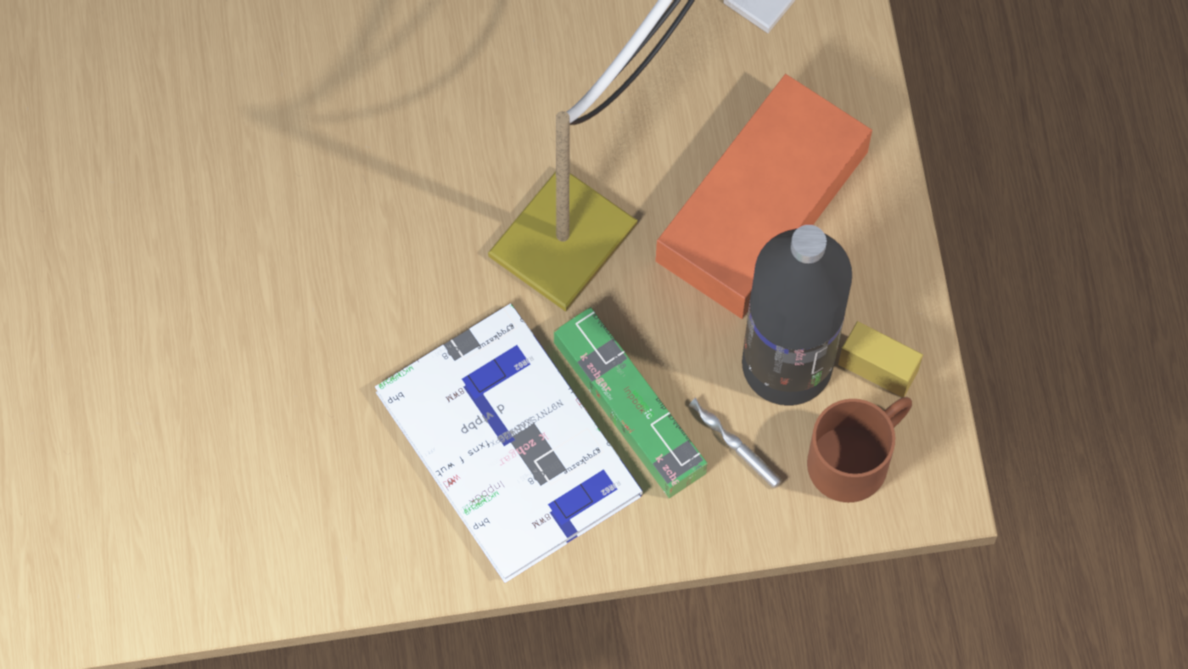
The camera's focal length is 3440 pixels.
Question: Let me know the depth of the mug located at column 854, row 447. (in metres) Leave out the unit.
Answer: 3.26

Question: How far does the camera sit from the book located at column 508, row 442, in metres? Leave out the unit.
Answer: 3.24

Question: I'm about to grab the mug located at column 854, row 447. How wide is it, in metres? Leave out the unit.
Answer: 0.08

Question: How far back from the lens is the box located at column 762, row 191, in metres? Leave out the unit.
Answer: 3.29

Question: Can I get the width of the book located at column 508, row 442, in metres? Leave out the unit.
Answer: 0.16

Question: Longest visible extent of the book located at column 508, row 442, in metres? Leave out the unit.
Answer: 0.23

